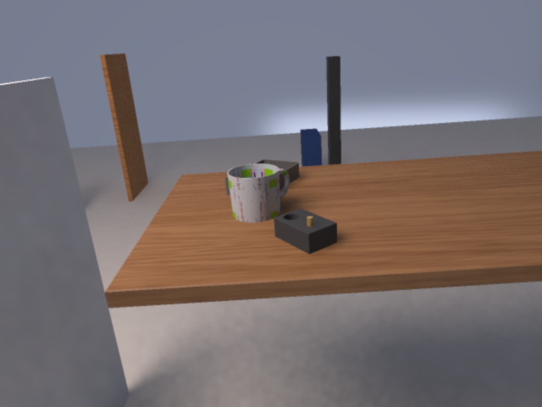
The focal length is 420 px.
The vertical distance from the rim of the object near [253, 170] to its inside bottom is 0.08 meters.
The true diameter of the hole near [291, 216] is 0.03 meters.
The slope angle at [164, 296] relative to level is 90 degrees.
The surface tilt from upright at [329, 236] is 0 degrees.
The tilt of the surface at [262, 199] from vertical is 2 degrees.
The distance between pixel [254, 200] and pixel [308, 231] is 0.16 meters.
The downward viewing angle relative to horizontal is 21 degrees.
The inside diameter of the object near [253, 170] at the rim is 0.10 meters.
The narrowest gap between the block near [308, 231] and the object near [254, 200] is 0.06 meters.
